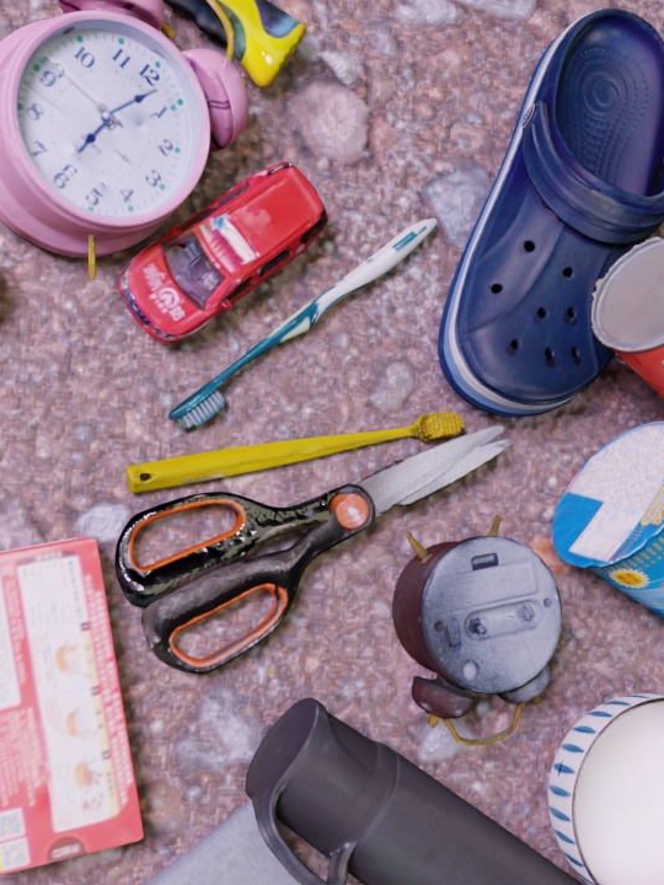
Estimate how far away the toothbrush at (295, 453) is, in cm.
60.7
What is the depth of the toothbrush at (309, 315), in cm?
61.5
